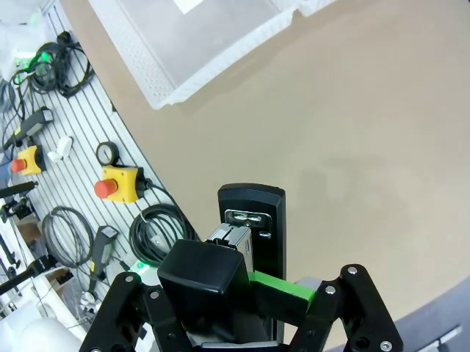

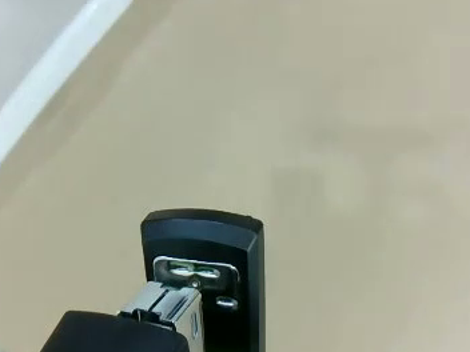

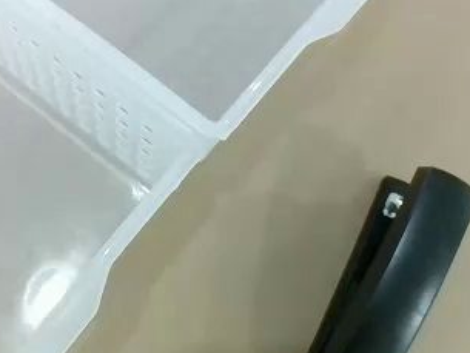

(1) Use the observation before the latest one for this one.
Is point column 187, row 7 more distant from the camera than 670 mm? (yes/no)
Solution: No
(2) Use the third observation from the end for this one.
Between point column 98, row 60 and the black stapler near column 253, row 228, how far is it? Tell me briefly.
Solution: About 441 mm apart.
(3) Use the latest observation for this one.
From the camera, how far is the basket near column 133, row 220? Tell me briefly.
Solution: About 190 mm from the camera.
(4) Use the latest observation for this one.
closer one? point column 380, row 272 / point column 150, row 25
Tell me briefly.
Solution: It's point column 380, row 272.
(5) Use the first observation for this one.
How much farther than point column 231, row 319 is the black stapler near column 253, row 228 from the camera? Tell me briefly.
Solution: Just about 31 mm.
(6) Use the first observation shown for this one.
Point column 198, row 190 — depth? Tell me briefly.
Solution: 402 mm from the camera.
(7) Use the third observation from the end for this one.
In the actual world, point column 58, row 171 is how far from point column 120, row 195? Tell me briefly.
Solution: That's roughly 289 mm.
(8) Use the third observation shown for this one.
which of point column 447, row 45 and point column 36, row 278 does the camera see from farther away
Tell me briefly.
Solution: Point column 447, row 45 is the farther one.
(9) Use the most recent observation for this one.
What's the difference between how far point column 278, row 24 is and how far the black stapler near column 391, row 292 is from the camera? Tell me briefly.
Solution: Depth difference is 79 mm.
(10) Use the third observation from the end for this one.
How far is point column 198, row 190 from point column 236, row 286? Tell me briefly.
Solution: Looks like 320 mm.
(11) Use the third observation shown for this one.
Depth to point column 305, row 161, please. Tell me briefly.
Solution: Depth: 284 mm.
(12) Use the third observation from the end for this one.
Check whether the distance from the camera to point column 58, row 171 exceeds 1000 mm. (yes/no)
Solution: No
